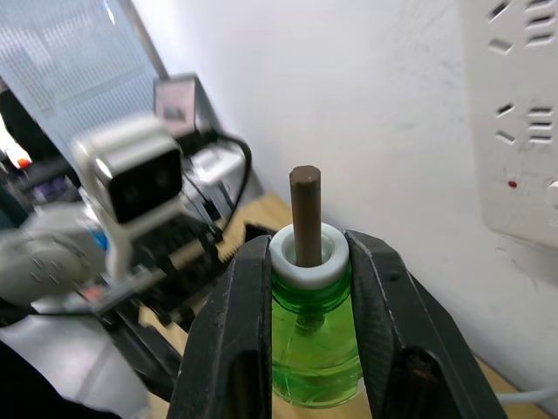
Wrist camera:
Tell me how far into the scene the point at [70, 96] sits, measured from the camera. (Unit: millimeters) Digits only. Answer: 1128
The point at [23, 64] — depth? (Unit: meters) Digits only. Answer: 1.051
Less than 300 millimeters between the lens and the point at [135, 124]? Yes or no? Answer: Yes
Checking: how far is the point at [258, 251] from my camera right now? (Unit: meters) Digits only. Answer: 0.087
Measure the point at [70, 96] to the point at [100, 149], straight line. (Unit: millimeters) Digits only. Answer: 1205
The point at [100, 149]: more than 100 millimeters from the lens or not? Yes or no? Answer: Yes
